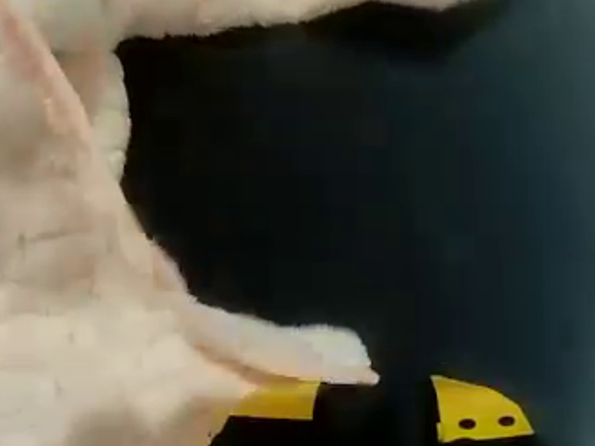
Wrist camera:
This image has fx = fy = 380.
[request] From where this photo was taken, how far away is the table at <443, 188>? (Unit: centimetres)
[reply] 19.2
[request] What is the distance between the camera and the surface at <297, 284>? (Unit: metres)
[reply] 0.152
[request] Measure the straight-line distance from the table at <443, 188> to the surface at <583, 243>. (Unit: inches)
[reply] 6.8
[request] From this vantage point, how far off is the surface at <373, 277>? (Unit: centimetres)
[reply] 16.7
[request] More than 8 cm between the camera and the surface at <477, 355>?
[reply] Yes
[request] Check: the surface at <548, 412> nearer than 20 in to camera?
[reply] Yes
